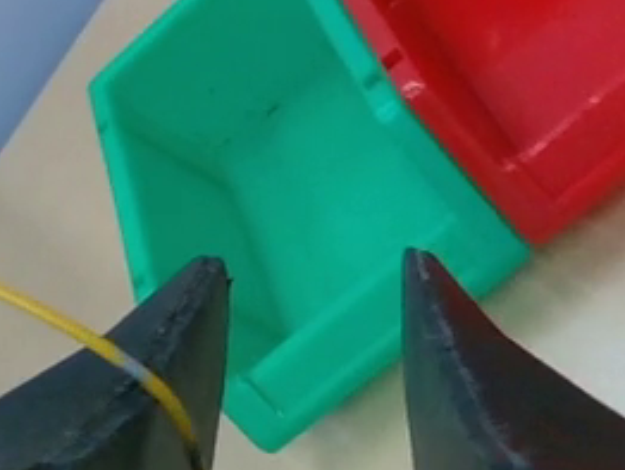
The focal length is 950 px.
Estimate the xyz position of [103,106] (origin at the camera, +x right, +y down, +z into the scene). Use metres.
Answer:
(-0.090, -0.056, 0.407)

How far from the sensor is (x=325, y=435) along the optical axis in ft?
1.173

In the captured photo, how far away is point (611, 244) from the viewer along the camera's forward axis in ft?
1.036

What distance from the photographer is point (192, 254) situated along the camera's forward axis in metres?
0.379

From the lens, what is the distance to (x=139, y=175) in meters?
0.395

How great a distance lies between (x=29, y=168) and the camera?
0.563 metres

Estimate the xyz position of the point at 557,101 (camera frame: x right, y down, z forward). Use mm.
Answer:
(92, -50, 348)

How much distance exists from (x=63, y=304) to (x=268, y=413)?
199 millimetres

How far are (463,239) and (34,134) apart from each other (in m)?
0.355

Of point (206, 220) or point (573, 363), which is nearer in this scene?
point (573, 363)

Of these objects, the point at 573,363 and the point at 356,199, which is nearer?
the point at 573,363

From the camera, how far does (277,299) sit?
15.53 inches

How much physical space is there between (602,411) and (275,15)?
343 mm

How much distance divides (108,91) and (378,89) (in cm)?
15.2

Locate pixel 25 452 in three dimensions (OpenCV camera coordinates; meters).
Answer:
(-0.023, 0.017, 0.078)

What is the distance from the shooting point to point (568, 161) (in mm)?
293

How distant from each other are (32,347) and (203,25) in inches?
7.72

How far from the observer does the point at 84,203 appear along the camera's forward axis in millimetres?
513

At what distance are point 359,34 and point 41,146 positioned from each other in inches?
11.74

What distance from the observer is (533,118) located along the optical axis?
352 mm
